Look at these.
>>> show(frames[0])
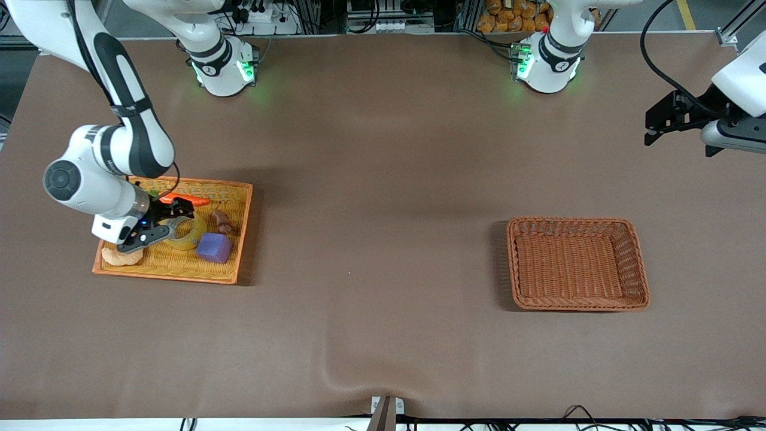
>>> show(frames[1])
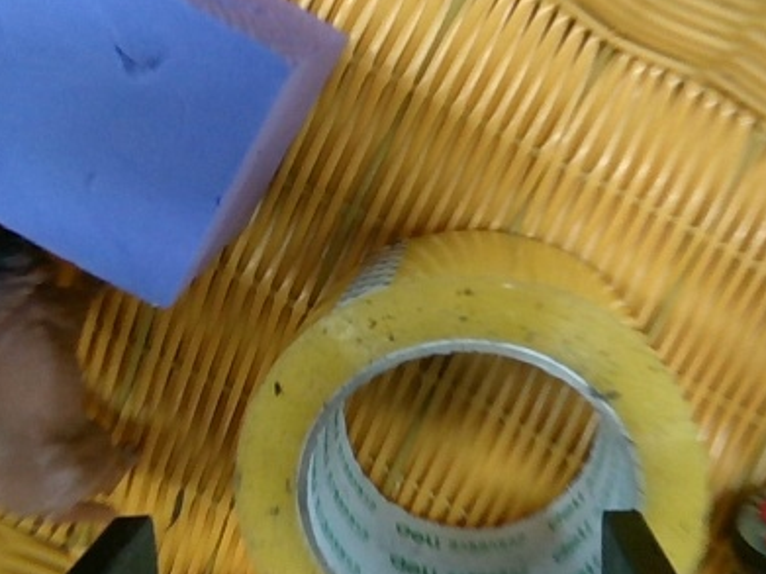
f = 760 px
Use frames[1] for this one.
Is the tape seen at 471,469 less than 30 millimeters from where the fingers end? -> No
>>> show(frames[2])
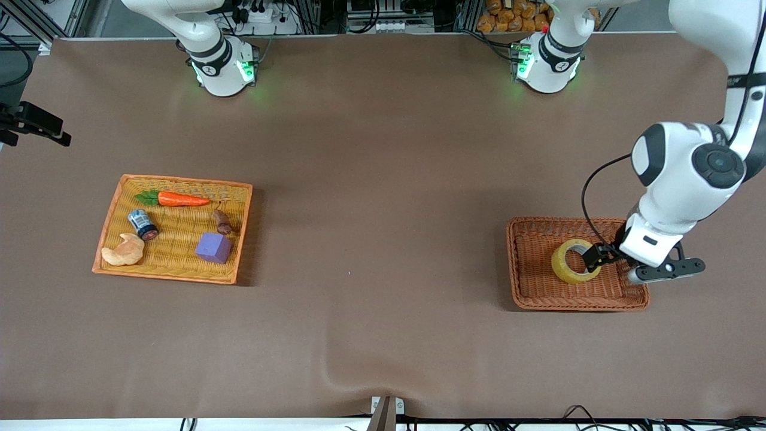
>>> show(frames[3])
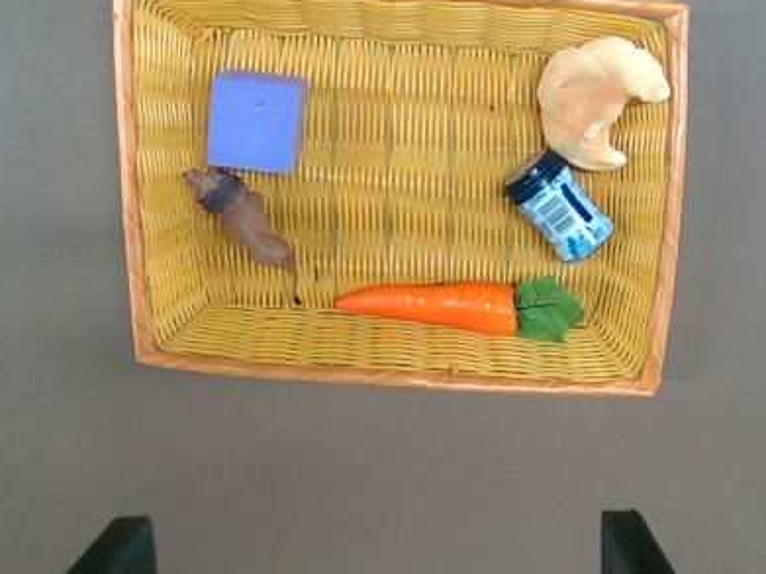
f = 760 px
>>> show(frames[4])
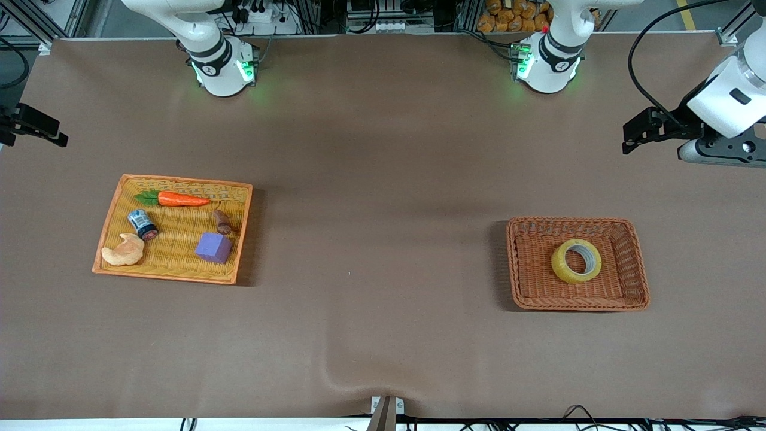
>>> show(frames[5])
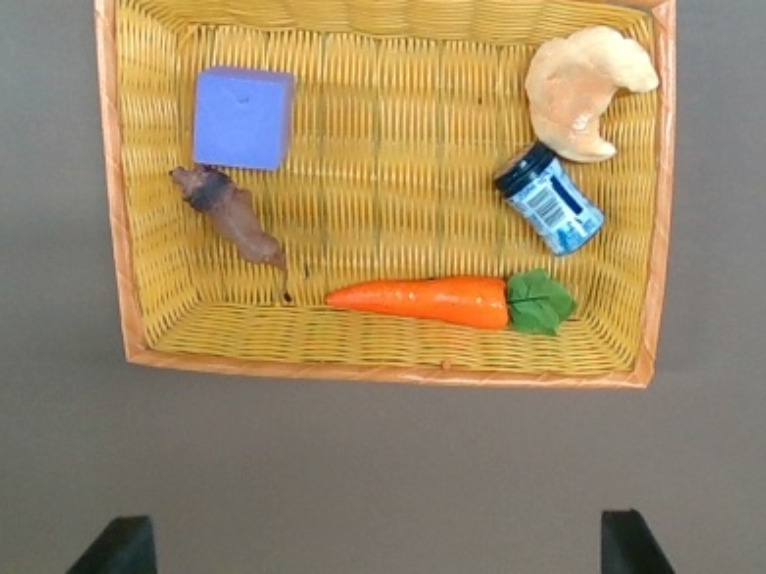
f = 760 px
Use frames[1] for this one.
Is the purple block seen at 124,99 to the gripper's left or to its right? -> left
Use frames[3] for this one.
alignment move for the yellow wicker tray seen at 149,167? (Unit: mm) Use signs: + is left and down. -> [186, -73]
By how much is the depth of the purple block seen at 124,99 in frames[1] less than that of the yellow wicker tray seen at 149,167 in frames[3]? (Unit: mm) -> 396
